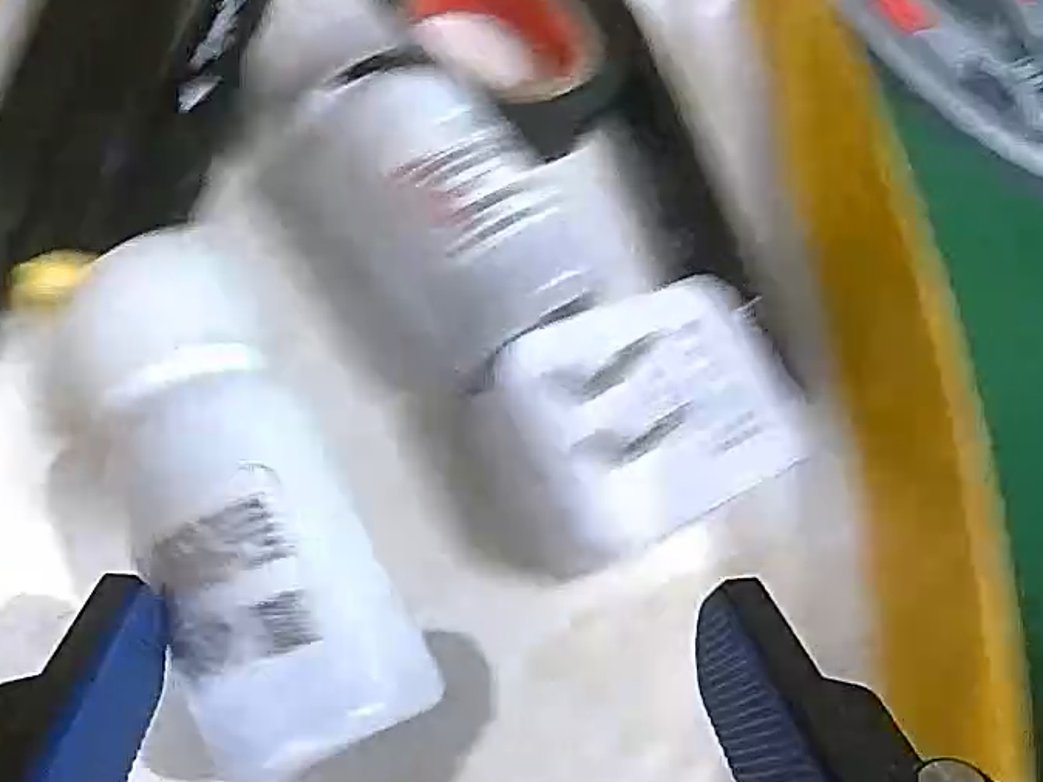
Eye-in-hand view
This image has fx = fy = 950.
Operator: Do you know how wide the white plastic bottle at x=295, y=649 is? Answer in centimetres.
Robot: About 3.0 cm
